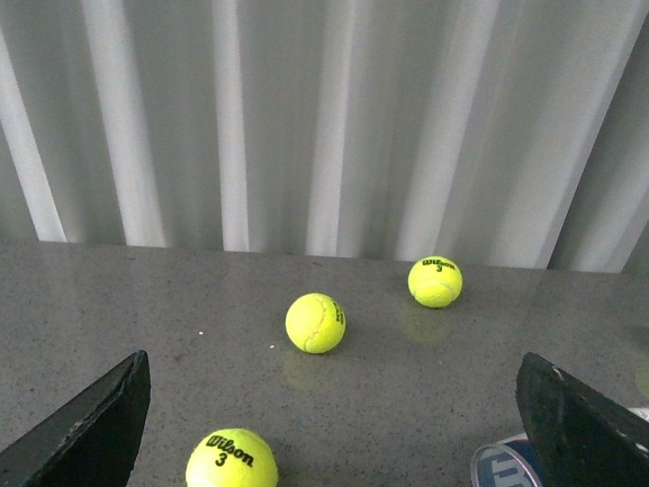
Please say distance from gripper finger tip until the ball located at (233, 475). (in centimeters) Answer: About 24.2 cm.
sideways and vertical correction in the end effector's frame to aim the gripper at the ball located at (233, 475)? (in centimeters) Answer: 4.7 cm to the left, then 20.4 cm down.
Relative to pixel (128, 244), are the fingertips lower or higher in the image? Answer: Lower.
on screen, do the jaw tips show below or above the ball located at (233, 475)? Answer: Above.
